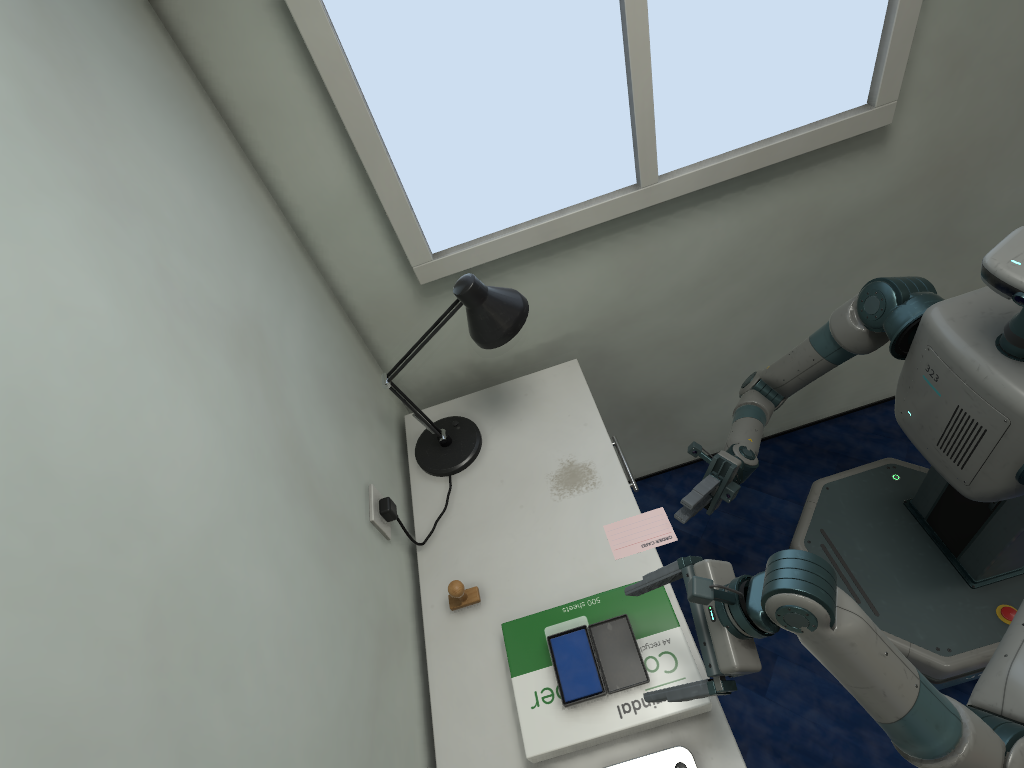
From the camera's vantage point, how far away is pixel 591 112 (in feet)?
3.562

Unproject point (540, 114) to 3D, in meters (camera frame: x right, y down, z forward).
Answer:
(0.054, -0.515, 1.069)

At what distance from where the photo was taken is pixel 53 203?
524 mm

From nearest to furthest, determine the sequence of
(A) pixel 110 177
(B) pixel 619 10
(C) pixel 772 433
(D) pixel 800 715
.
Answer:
(A) pixel 110 177 → (B) pixel 619 10 → (D) pixel 800 715 → (C) pixel 772 433

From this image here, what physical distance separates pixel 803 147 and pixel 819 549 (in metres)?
1.044

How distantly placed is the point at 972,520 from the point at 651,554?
0.853 metres

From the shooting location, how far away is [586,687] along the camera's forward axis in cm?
89.8

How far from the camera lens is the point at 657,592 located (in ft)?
3.214

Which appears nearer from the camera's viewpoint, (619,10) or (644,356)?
(619,10)

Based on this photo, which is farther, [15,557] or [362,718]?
[362,718]

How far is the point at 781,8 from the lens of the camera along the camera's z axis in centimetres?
102.2

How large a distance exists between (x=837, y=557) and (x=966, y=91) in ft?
3.787

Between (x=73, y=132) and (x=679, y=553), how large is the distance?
185.7 centimetres

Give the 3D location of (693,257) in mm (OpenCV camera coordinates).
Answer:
(456, -318, 1405)

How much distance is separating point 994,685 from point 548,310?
105.6cm

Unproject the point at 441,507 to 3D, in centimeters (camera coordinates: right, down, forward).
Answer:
(-16.0, 27.9, 126.7)

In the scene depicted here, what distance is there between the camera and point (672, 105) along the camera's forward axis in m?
1.108

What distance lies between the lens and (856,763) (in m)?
1.432

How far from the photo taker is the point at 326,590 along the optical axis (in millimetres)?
793

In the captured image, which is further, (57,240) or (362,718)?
(362,718)

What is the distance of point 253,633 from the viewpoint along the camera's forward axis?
605 mm

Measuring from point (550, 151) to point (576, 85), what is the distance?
128 mm

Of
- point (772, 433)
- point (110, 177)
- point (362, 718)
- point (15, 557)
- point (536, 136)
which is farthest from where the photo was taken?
point (772, 433)
